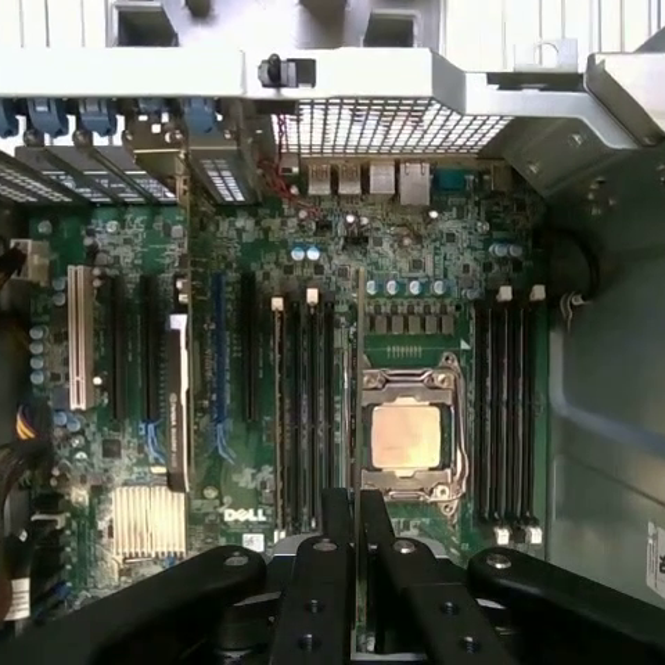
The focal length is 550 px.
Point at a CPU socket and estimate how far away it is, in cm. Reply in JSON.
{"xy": [414, 408], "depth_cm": 33.4}
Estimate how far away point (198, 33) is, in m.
0.347
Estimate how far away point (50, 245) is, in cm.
33.4
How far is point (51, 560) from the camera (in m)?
0.332
